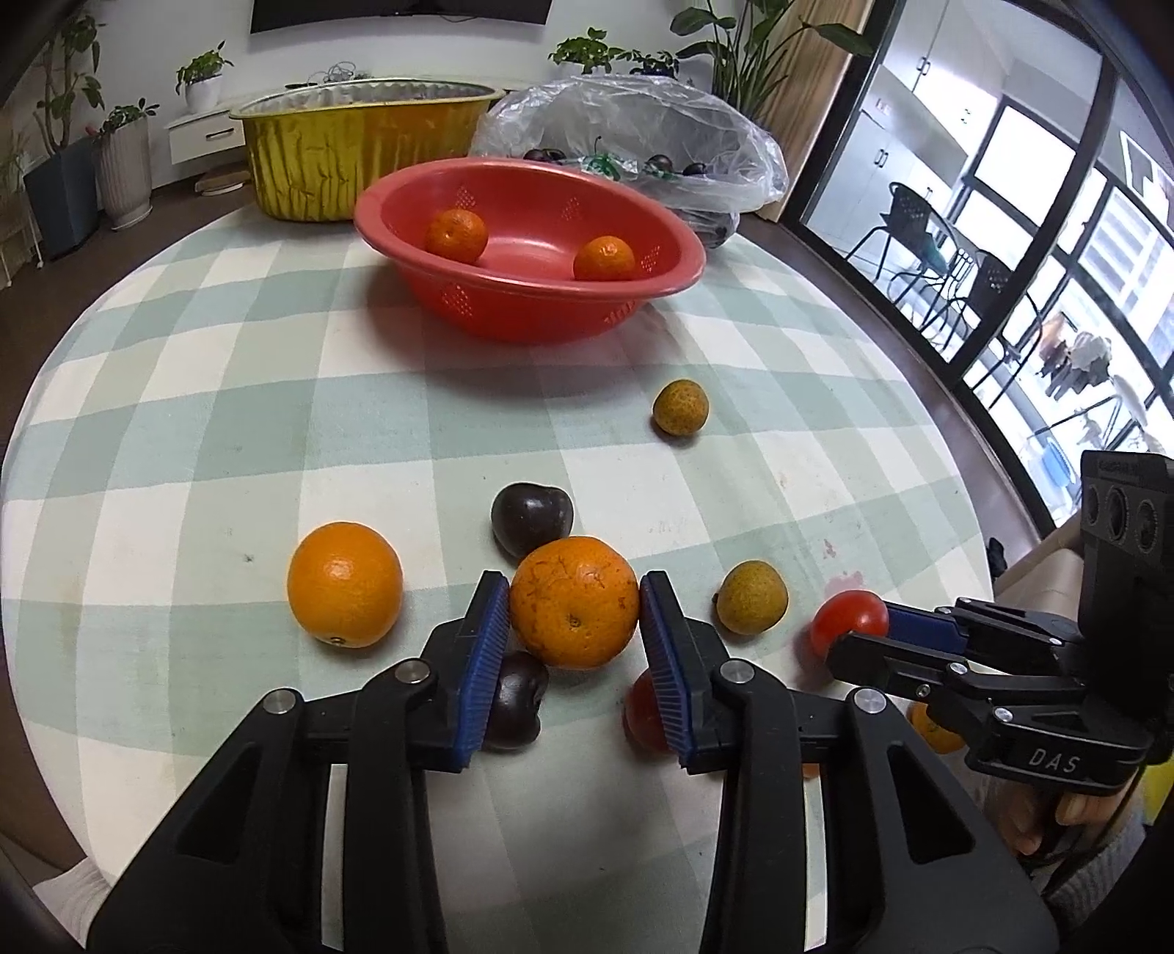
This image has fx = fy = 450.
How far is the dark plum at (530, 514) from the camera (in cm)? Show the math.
Actual size ≈ 3.0 cm
Endpoints: (493, 537), (567, 493)
Size in the image = √((567 - 493)² + (537 - 493)²) = 86 px
Distance = focal length × actual size / size in the image = 450 × 3.0 / 86 = 15.7 cm
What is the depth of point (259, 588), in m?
0.13
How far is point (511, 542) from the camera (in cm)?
15.0
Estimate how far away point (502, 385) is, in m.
0.21
